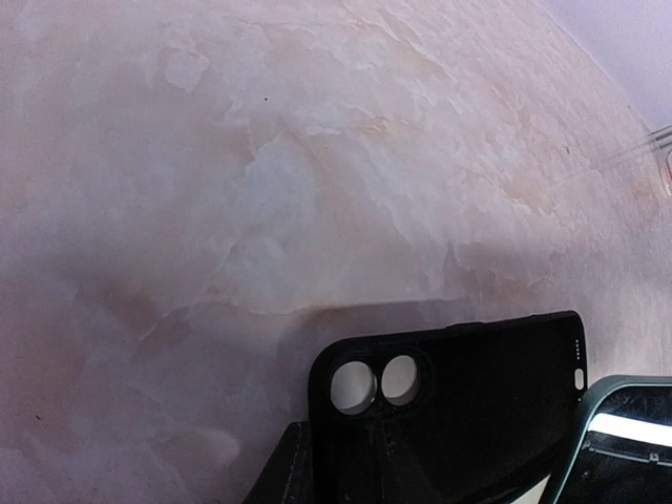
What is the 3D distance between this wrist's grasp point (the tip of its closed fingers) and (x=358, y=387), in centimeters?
1.8

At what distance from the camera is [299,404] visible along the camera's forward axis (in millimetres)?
100

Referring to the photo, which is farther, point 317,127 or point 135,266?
point 317,127

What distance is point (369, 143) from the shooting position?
0.13 metres

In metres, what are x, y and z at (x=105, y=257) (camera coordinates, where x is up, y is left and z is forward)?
(-0.001, 0.060, 0.084)

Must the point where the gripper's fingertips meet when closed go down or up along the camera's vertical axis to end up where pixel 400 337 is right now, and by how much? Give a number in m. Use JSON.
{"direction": "up", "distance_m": 0.023}

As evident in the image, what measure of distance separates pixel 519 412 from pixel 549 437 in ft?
0.10

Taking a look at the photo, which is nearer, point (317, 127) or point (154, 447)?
point (154, 447)

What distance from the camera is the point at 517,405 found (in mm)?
132

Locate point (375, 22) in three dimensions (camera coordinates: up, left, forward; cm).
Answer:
(11.1, -1.8, 15.5)

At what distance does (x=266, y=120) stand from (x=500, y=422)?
0.14 metres

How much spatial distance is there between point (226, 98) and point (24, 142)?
0.216 feet

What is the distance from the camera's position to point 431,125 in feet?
0.50

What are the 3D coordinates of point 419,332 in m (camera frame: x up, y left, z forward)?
(-0.027, -0.028, 0.123)

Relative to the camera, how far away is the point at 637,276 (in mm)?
258

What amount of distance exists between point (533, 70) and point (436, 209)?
0.622 feet

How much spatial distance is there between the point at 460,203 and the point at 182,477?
14.1cm

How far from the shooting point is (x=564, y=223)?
0.641 ft

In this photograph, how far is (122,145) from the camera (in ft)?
0.30

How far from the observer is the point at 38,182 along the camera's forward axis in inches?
3.05

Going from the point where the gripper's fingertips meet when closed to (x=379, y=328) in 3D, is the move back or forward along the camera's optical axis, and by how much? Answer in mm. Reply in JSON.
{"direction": "forward", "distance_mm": 24}

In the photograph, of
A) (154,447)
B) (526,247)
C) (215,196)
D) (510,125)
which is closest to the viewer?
(154,447)

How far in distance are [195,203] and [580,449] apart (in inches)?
4.86

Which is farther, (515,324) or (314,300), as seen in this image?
(515,324)

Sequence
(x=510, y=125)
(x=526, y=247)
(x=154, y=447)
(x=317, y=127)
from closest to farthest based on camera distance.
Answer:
(x=154, y=447) < (x=317, y=127) < (x=526, y=247) < (x=510, y=125)

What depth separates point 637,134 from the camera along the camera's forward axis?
39.9 cm

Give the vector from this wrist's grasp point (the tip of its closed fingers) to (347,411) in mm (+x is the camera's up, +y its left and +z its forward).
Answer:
(3, -2, 11)
